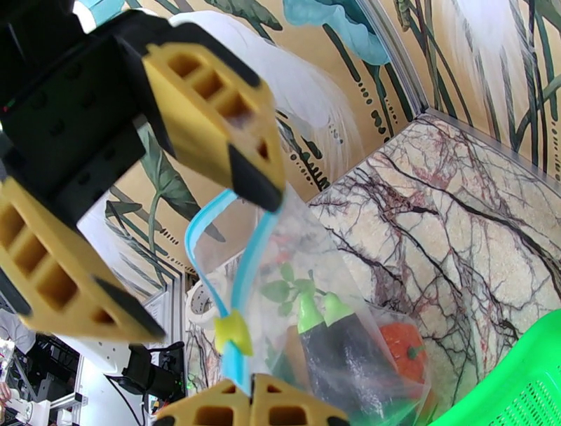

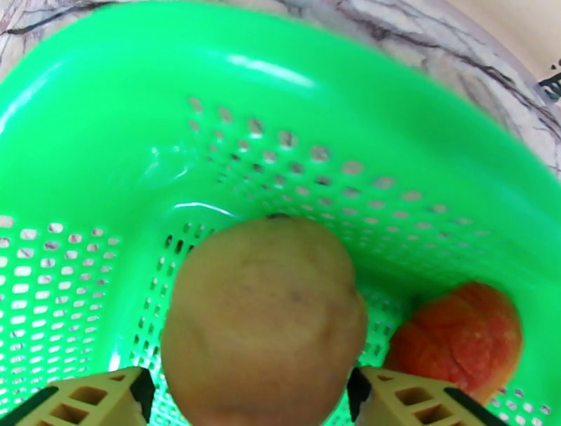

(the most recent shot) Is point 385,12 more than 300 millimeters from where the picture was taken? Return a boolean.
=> false
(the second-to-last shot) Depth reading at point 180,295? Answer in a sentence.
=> Looking through the camera, point 180,295 is about 626 millimeters away.
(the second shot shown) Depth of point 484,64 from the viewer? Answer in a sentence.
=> Point 484,64 sits 116 millimeters from the camera.
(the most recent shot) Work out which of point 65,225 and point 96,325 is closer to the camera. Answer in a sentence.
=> Of point 96,325 and point 65,225, the one nearer the lens is point 65,225.
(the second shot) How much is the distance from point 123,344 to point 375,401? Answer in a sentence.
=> Taking depth into account, point 123,344 and point 375,401 are 147 millimeters apart.
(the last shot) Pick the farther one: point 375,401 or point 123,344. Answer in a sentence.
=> Between point 375,401 and point 123,344, the more distant from the lens is point 123,344.
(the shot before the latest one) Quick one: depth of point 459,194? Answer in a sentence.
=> The picture puts point 459,194 at a depth of 359 millimeters.
